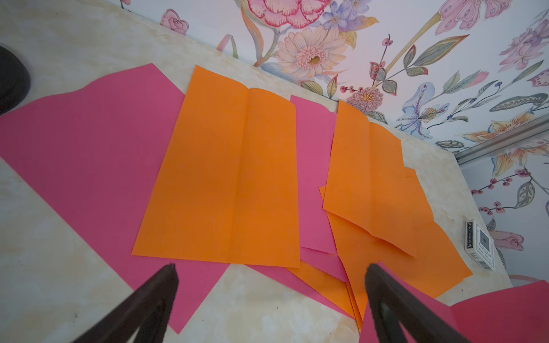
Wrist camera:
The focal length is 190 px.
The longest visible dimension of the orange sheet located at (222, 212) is 29.9 cm.
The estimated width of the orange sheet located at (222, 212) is 20.8 cm.
